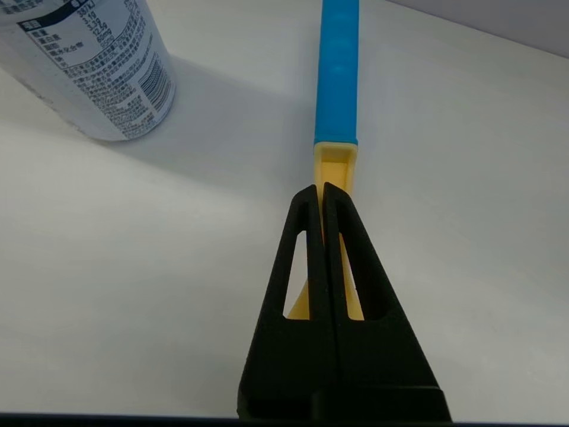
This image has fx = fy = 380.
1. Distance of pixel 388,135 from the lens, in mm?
226 mm
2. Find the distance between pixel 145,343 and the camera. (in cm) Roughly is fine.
19 cm
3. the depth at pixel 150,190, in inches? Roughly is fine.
8 in
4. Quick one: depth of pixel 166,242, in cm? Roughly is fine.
20 cm
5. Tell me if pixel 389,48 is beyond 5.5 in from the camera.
yes
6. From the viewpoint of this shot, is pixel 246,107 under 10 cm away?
no
